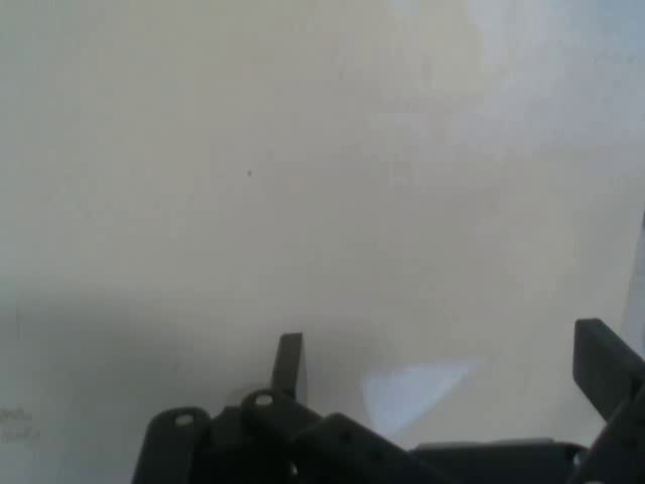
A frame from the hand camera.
Find the distance between pixel column 270, row 314 and the camera. (Unit: inches) No need to be exact. Spell it out. thirteen inches
Find the distance between pixel column 499, row 409 and the camera. (Unit: inches) No need to be exact. Spell it out. thirteen inches
Find the distance between pixel column 409, row 184 and the camera. (Unit: inches) No need to be exact. Spell it out. twelve inches
Find the distance between pixel column 371, row 333 and the camera. (Unit: inches) No need to be exact. Spell it out. thirteen inches
Find the distance between pixel column 200, row 365 and the camera. (Unit: inches) No need to be exact. Spell it out. thirteen inches
Find the distance between pixel column 456, row 284 and the camera. (Unit: inches) No need to be exact. Spell it out. thirteen inches
What is the depth value of pixel column 309, row 263 in inches? No need to be exact. Spell it out. twelve inches
Can you estimate how far pixel column 200, row 365 is from pixel column 270, row 314 in inches? No need to be exact. Spell it out. two inches
